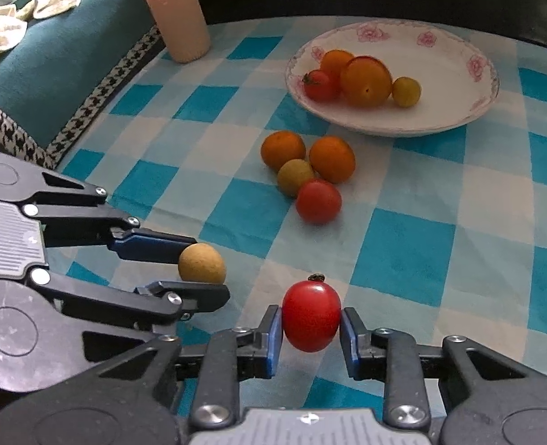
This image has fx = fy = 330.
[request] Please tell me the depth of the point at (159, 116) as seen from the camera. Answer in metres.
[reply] 0.339 metres.
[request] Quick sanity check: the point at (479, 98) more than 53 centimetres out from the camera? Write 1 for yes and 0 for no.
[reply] 0
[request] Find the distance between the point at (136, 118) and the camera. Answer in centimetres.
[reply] 34.9 centimetres.
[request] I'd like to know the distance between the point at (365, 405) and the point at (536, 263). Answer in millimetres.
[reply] 138 millimetres.
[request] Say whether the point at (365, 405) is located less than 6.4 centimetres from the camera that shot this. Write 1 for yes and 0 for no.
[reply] 0
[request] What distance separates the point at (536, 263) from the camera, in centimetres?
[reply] 16.1 centimetres.
